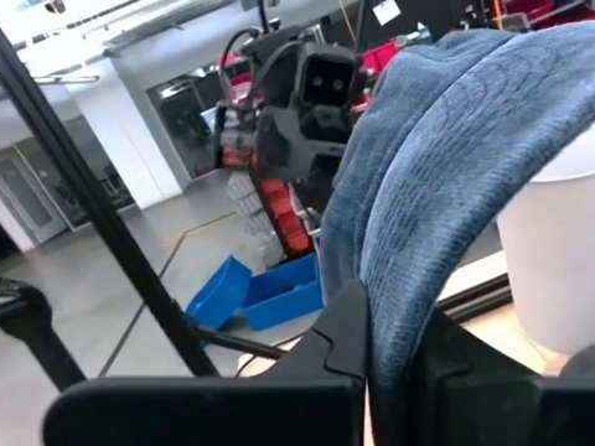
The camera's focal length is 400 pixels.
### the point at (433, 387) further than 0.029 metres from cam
Yes.

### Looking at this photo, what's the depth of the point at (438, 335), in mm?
69 millimetres.

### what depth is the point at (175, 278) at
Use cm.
378 centimetres.

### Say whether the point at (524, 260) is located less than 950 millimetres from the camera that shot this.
Yes.

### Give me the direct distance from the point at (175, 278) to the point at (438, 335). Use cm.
391 centimetres.

